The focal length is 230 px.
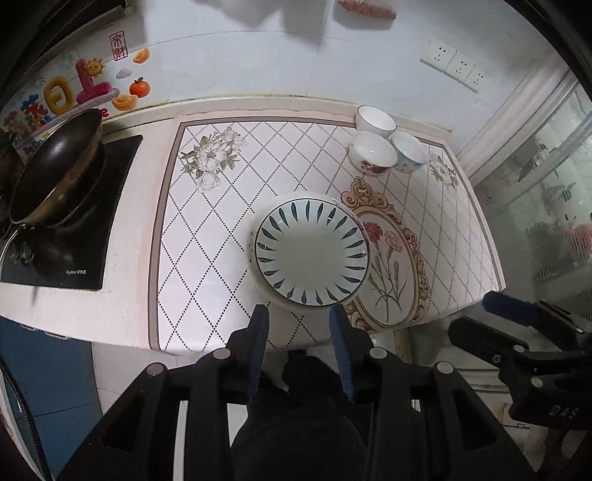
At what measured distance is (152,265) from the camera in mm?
333

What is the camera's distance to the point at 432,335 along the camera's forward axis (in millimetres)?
901

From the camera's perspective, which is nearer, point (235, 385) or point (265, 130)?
point (235, 385)

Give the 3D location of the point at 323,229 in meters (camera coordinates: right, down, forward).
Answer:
(0.045, -0.037, 0.383)

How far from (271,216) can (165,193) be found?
0.23 m

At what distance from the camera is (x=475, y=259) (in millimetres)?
458

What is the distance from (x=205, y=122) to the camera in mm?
470

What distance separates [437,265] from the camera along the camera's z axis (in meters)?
0.43

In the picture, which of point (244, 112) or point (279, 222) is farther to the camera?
point (244, 112)

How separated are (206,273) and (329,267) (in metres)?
0.20

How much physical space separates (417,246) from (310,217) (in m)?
0.24

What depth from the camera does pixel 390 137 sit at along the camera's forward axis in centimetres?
48.9

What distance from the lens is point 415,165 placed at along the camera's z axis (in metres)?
0.46

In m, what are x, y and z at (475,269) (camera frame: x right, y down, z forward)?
(0.453, 0.044, 0.447)

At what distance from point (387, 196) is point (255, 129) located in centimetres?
34.3

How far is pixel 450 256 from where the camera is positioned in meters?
0.44

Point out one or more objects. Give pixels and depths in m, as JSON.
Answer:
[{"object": "plates", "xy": [313, 252], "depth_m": 0.370}]

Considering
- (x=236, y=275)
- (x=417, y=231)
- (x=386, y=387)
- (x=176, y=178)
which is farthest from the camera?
(x=417, y=231)
